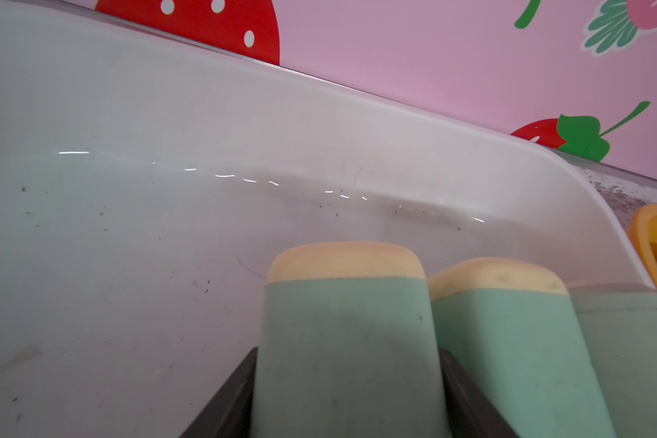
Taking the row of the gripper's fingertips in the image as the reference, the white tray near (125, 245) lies above it.
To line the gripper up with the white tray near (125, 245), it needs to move 121 mm to the left.
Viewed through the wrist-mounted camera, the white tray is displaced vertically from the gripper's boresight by 4 mm up.
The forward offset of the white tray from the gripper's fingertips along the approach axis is 57 mm.
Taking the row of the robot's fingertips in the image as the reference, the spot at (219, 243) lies above it.
